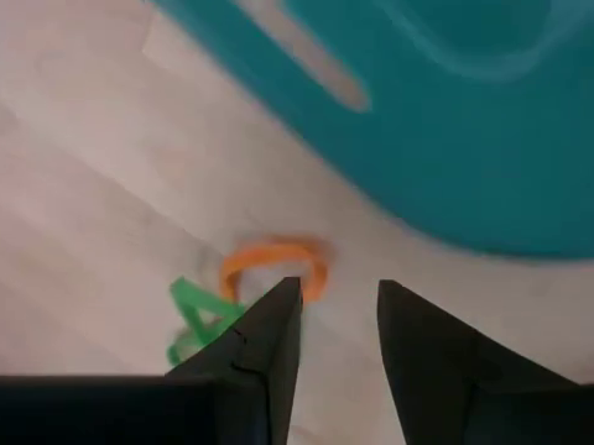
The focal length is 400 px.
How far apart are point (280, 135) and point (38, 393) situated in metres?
0.091

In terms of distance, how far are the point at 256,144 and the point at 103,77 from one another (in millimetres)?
53

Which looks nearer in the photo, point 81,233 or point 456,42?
point 456,42

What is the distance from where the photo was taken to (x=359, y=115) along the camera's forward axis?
0.106 meters

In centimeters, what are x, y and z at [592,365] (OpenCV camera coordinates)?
(8.9, 4.3, 11.8)

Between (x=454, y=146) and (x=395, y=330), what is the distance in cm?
5.0

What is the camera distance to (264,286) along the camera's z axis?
0.471 ft

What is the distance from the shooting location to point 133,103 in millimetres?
125

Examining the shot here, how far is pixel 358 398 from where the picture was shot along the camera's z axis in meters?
0.157

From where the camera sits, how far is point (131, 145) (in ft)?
0.435

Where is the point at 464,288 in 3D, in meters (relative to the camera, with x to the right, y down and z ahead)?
(0.051, 0.020, 0.120)

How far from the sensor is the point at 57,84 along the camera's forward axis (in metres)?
0.130

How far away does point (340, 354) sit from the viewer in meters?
0.148

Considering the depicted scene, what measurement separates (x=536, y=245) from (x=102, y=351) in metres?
0.193

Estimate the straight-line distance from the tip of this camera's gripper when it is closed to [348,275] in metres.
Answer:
0.022

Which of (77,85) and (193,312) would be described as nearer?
(77,85)

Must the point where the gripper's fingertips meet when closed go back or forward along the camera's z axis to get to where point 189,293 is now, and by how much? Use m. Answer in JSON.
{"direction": "forward", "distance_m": 0.048}

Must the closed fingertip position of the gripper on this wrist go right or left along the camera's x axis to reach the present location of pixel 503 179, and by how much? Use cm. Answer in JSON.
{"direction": "right", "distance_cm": 4.1}

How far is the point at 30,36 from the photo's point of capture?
12.5cm

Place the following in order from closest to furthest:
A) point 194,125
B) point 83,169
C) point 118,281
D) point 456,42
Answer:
point 456,42 < point 194,125 < point 83,169 < point 118,281

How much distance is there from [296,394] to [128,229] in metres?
0.095

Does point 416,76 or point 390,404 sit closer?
point 416,76

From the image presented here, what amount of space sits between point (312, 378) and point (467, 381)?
0.108 metres

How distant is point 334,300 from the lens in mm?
137

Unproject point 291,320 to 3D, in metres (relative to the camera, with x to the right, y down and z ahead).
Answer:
(-0.001, 0.019, 0.080)

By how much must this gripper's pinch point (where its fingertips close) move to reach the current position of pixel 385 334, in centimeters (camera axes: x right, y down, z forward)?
(0.8, 0.8, -1.3)

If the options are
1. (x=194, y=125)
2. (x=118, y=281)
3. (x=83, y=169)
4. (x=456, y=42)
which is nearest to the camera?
(x=456, y=42)
